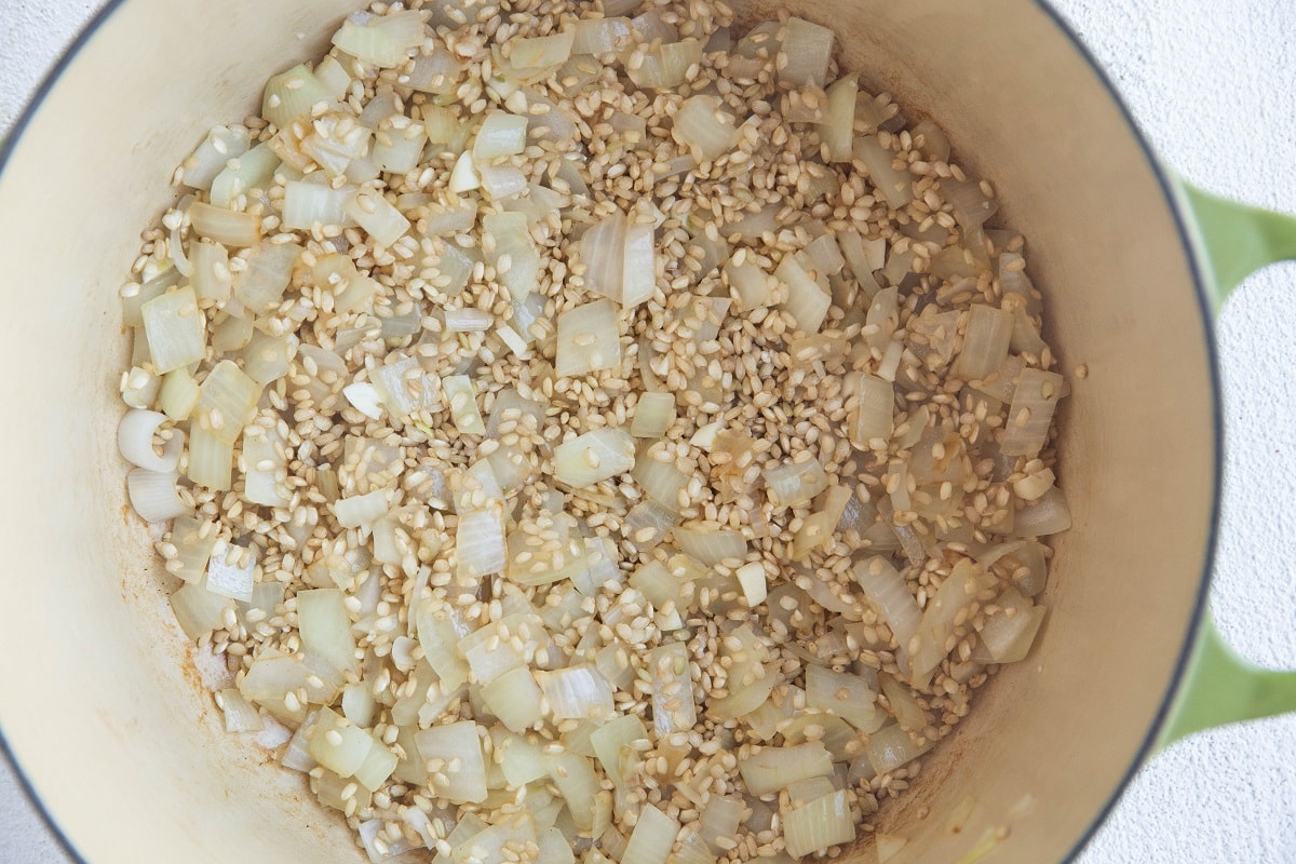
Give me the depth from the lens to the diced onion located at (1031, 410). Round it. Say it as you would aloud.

Thirty-two centimetres.

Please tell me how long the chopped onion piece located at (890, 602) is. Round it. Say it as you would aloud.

Three centimetres.

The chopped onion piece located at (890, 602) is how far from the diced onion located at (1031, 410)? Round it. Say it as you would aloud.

Five centimetres.

